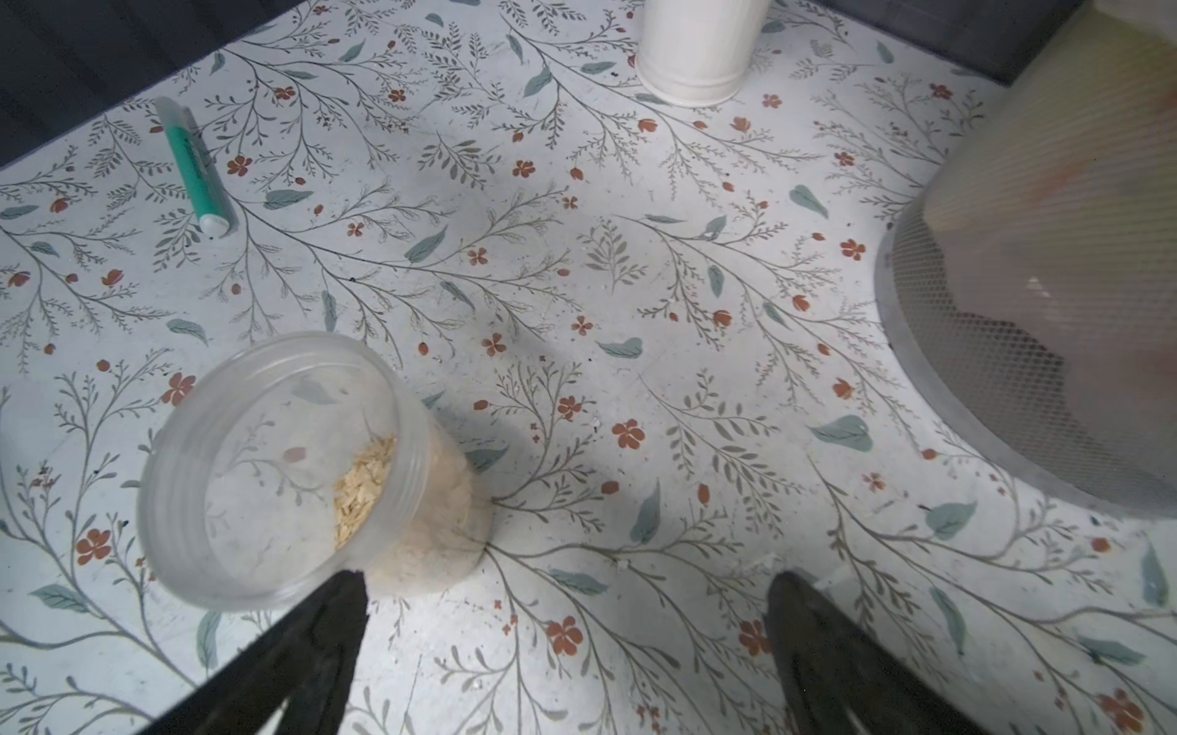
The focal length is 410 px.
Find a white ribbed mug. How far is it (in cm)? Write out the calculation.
Pixel: (696, 44)
Edge pixels: (637, 53), (751, 53)
Size in the image = 751 - 637 = 114 px
Actual size ≈ 8.5 cm
Distance = focal length * actual size / size in the image = 410 * 8.5 / 114 = 30.6 cm
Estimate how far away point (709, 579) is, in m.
0.201
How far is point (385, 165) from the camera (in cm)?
30.4
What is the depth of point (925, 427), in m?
0.234
